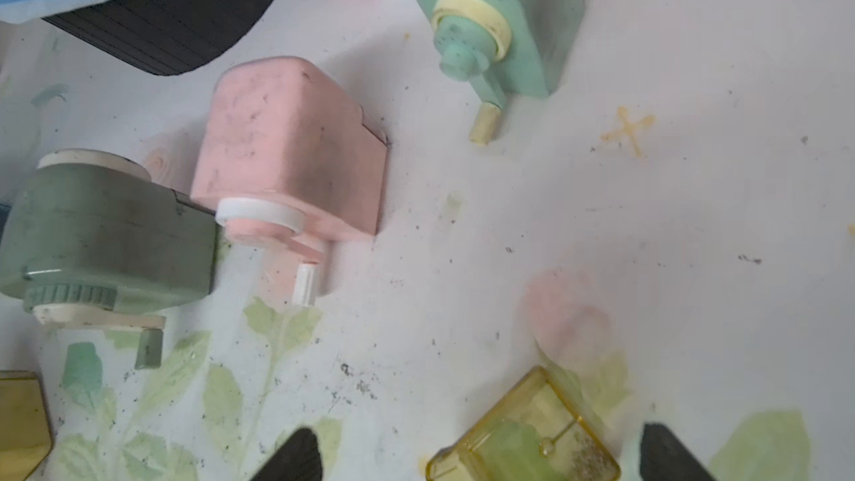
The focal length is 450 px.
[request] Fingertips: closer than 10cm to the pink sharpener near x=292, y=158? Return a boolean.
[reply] false
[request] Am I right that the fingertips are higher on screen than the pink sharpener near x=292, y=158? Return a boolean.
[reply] false
